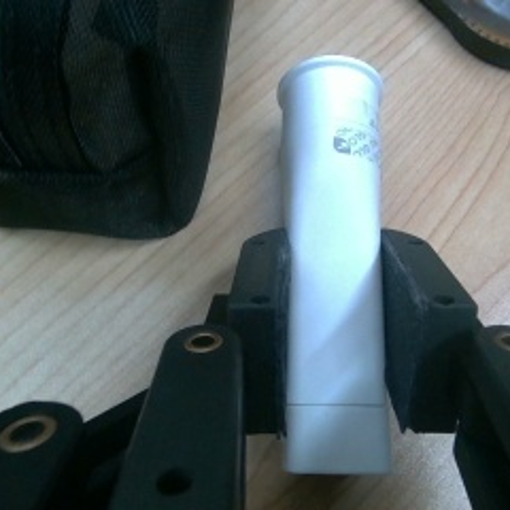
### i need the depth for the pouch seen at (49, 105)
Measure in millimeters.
It's about 73 mm away.

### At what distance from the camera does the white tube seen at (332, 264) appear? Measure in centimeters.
I'd estimate 8.7 cm.

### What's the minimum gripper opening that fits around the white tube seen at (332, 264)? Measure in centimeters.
I'd estimate 1.7 cm.

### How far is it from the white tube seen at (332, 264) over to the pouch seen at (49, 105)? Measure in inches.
Best guess: 2.2 in.

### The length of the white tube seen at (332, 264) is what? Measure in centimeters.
close to 7.9 cm

